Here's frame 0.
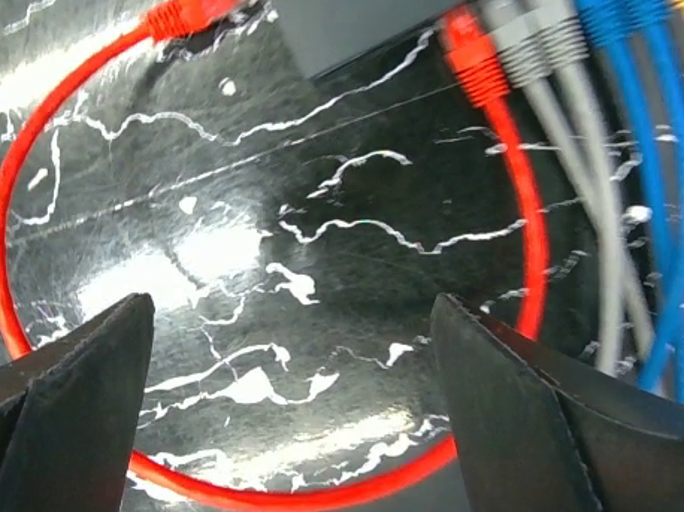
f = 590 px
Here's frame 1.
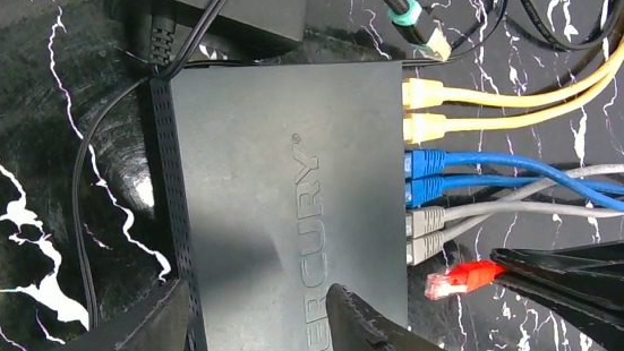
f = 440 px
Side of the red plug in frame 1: right.
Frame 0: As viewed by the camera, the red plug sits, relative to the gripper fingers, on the left.
